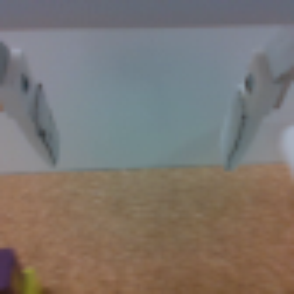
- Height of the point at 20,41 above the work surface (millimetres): 147
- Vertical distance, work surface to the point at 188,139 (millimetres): 31
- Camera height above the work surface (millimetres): 309
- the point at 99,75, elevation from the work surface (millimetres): 110
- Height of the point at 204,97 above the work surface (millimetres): 85
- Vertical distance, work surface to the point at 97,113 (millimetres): 66
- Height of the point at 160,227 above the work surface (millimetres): 0
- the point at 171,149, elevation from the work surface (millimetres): 18
